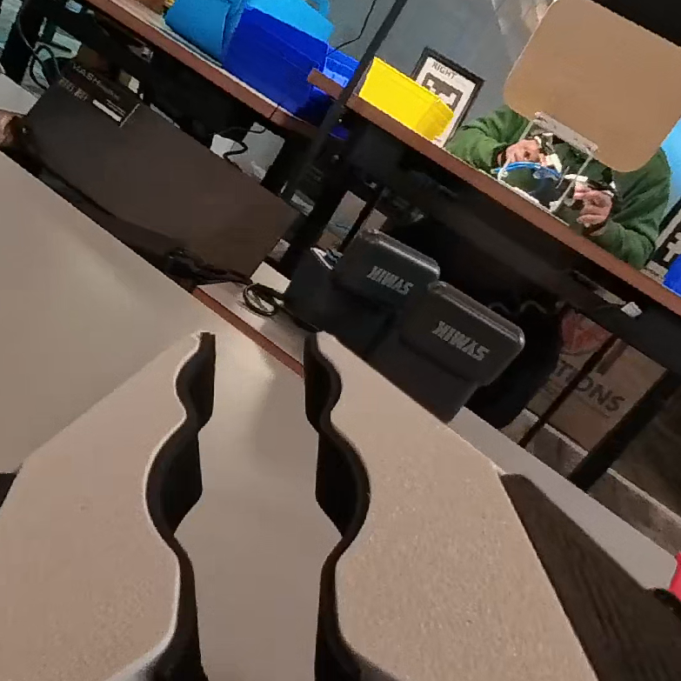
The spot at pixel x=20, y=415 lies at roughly 24.8cm from the camera.
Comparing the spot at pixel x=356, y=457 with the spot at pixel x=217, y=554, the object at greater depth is the spot at pixel x=217, y=554.
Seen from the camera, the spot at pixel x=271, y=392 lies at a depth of 39.6cm.
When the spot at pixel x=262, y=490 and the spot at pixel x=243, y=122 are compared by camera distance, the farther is the spot at pixel x=243, y=122.
